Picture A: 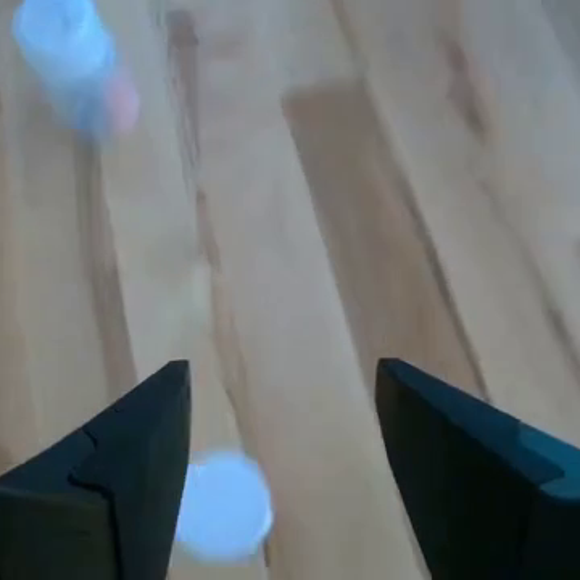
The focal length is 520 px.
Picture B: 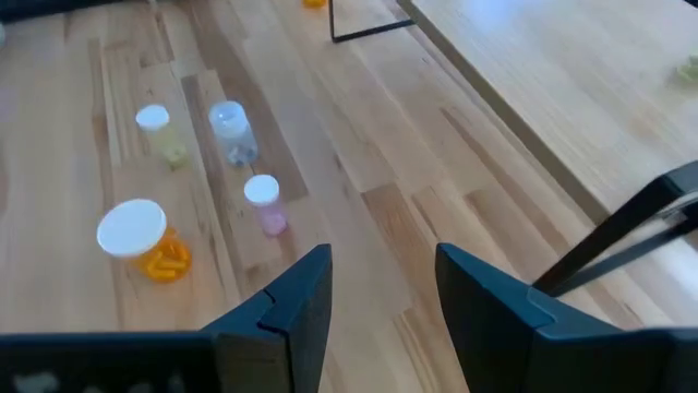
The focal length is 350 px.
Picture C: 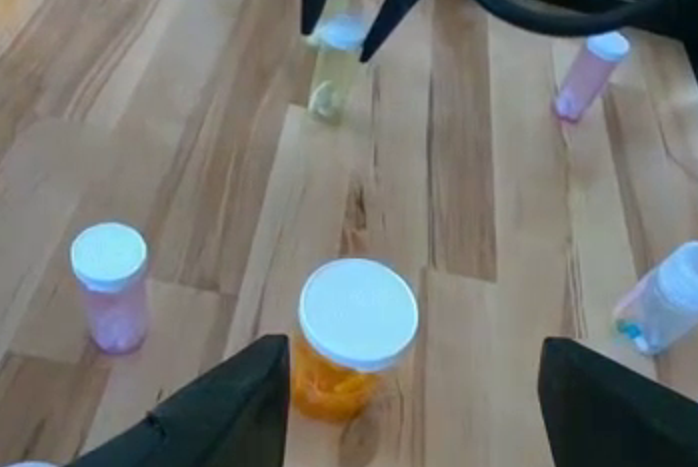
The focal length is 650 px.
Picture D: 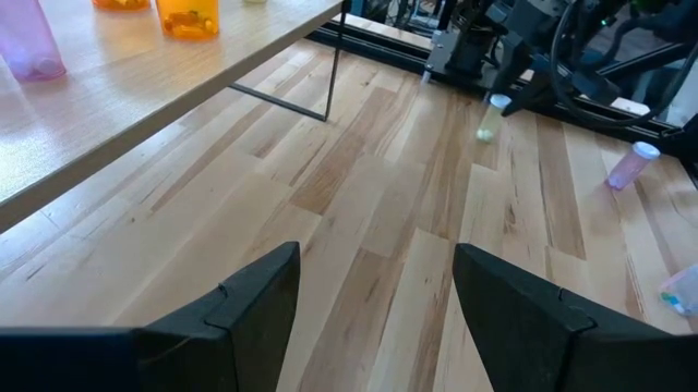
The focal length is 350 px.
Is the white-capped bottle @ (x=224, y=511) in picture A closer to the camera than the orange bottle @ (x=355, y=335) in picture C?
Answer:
yep
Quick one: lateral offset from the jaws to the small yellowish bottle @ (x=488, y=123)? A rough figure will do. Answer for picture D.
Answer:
176mm right
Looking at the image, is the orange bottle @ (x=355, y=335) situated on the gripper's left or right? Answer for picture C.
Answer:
left
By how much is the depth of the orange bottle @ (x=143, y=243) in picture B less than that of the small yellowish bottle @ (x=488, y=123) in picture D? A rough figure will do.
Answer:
240mm
